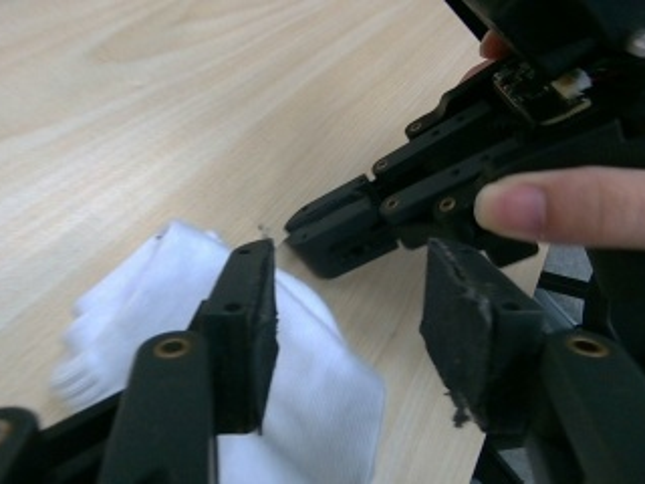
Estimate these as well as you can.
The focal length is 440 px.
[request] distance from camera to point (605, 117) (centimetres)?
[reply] 11.6 cm
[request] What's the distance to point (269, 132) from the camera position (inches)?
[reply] 8.6 in
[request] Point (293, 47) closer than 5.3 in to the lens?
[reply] no
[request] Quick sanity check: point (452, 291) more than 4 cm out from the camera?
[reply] yes
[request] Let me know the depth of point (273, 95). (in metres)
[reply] 0.229 m
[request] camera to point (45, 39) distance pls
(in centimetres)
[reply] 17.6 cm
